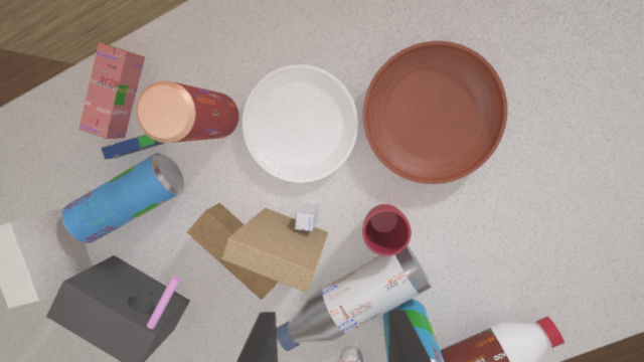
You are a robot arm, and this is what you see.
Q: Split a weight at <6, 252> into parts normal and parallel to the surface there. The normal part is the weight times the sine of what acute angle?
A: 90°.
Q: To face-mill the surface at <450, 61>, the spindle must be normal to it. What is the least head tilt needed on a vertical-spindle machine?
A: 26°.
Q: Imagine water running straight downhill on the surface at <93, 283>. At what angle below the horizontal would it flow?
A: 90°.
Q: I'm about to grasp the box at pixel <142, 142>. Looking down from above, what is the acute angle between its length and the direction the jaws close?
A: 15°.
